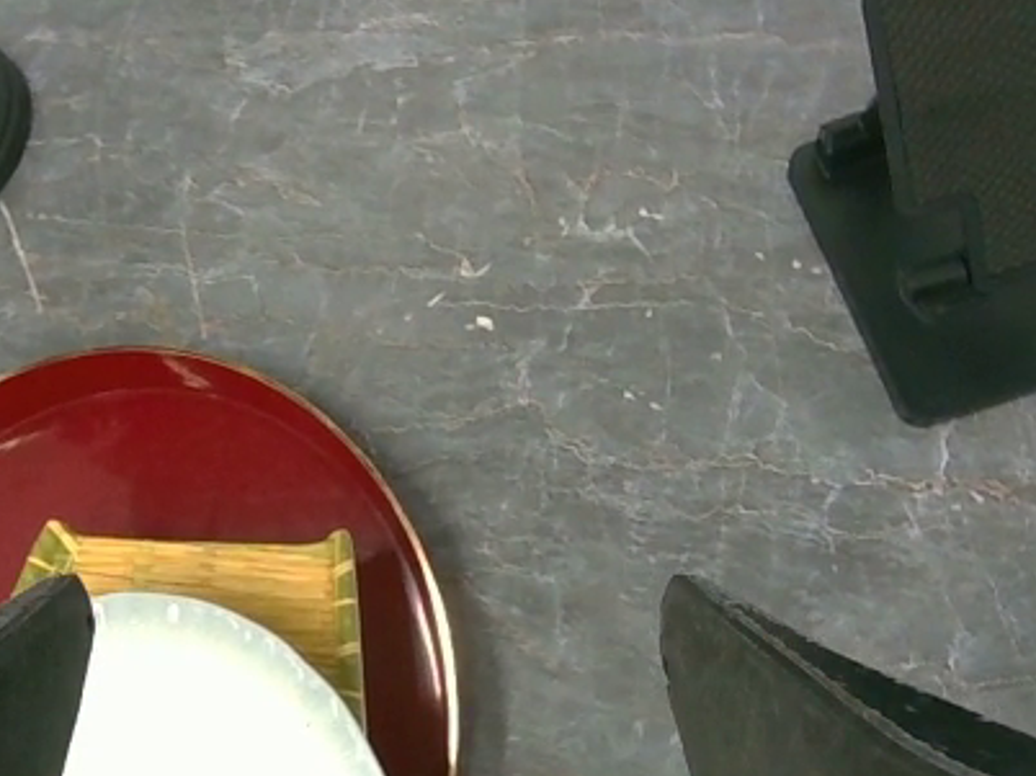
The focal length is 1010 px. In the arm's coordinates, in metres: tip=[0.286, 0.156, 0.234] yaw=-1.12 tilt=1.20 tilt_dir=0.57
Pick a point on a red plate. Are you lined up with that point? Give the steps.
Red plate: pixel (124, 439)
Where the gripper would land if it went straight down: (565, 708)
Error right in the image ≈ -0.178 m
Error up in the image ≈ 0.115 m
Image right, in the arm's axes = (cos(yaw), sin(yaw)) = (cos(-1.12), sin(-1.12)) = (0.436, -0.900)
Image up, in the arm's axes = (-sin(yaw), cos(yaw)) = (0.900, 0.436)
Move = error right * image right + error up * image up = -0.178 * (0.436, -0.900) + 0.115 * (0.900, 0.436) = (0.026, 0.210) m
Target = tip + move = (0.286, 0.156) + (0.026, 0.210) = (0.312, 0.366) m
Distance to move = sqrt(0.026^2 + 0.210^2) = 0.212 m
Lined up (within 0.02 m)? 0.212 >= 0.02, so no
